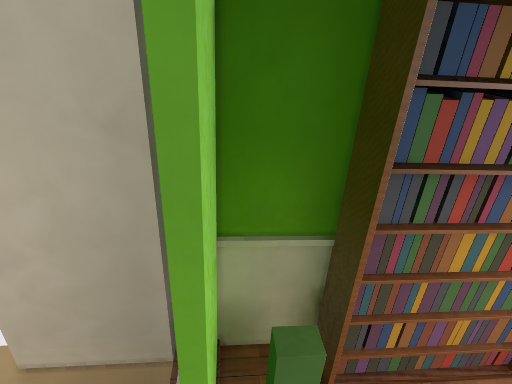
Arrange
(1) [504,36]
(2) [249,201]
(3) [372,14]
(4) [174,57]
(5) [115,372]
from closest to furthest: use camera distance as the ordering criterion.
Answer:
(4) [174,57]
(1) [504,36]
(3) [372,14]
(2) [249,201]
(5) [115,372]

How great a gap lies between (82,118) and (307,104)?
114.7 cm

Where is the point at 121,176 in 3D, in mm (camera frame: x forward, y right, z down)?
(1592, -714, -82)

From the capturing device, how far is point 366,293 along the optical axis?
1837 mm

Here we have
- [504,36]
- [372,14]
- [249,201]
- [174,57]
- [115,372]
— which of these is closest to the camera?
[174,57]

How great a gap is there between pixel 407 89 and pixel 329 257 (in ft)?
4.096

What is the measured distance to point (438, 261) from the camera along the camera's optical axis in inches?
69.68

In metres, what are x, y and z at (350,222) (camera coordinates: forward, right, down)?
(1.776, 0.560, 0.181)

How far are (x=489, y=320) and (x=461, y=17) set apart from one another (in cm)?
196.5

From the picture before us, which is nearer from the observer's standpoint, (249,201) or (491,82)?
(491,82)

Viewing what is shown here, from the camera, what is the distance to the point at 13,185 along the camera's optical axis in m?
1.562

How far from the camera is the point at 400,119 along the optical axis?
1304 mm

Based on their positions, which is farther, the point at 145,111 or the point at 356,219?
the point at 356,219

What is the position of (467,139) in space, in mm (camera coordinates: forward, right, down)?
(1431, 1009, -250)

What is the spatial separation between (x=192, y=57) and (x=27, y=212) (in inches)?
61.92

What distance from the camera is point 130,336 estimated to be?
213.3 cm

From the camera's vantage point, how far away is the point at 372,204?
4.962 ft

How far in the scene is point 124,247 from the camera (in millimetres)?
1793

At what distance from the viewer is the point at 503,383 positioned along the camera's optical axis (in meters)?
2.274

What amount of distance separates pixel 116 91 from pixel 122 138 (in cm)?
22.6

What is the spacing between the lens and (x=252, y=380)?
7.209ft

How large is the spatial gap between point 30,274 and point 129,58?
1.441 metres

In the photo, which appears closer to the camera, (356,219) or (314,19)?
(314,19)
